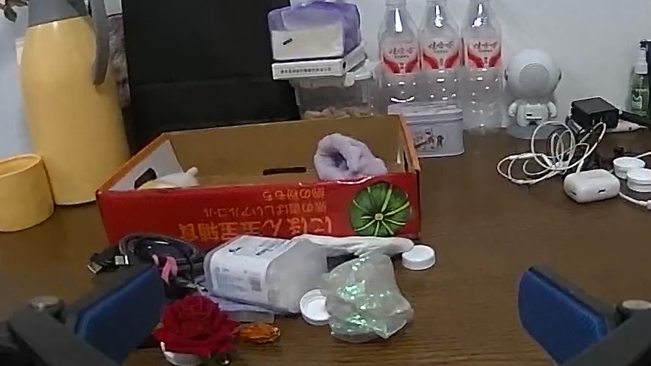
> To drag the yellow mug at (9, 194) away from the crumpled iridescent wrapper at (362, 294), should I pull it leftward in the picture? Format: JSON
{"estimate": "yes"}
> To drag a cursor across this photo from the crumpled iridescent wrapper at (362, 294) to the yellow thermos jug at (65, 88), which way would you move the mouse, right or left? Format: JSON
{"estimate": "left"}
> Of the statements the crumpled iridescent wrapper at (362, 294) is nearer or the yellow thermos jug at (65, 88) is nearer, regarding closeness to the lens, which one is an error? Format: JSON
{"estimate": "the yellow thermos jug is nearer"}
